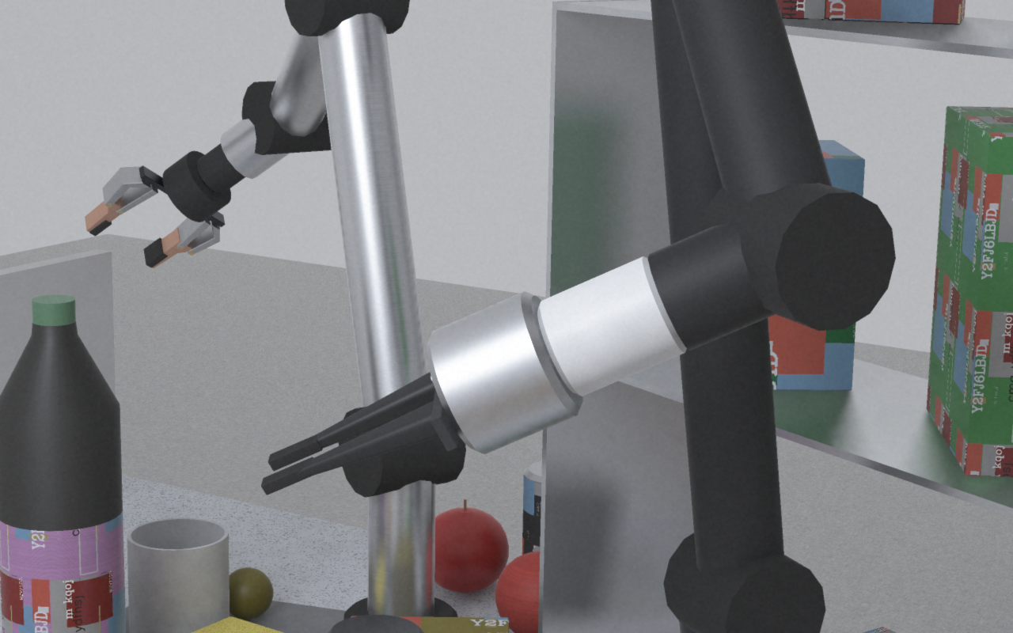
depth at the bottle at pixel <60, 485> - 1.37 m
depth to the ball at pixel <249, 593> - 1.62 m
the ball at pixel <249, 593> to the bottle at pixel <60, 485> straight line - 0.29 m
